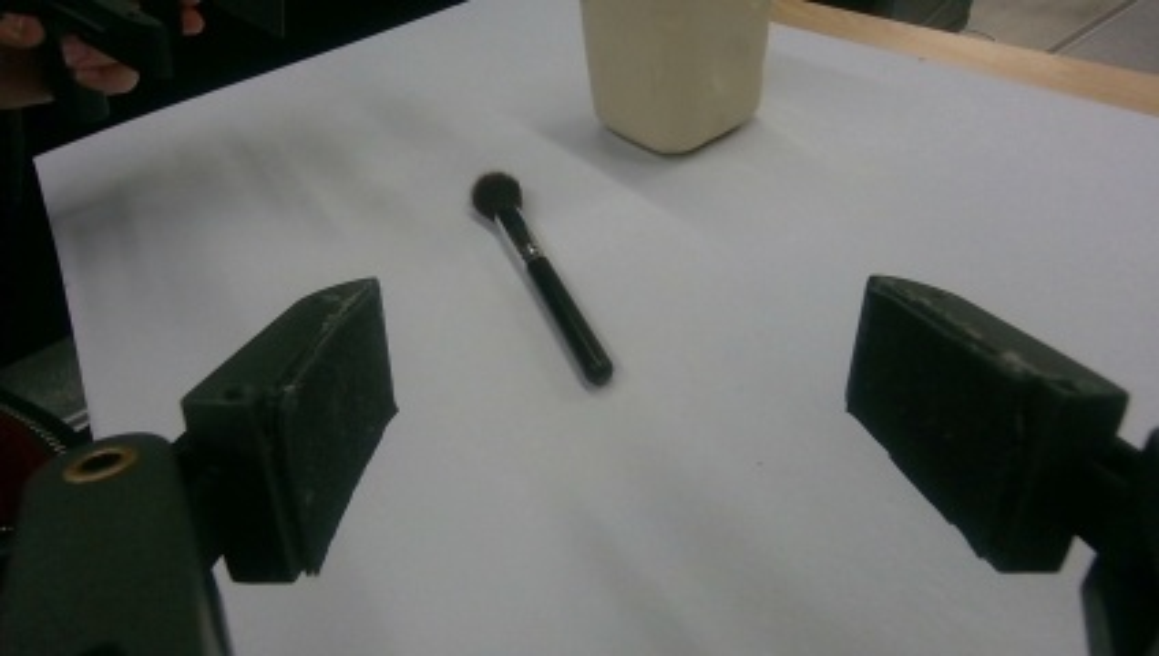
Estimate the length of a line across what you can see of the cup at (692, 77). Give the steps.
True size ≈ 9.4 cm
Edge pixels: (591, 77), (761, 77)
Apparent size = 761 − 591 = 170 px
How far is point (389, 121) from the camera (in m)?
0.423
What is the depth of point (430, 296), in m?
0.282
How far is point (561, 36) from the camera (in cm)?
49.5
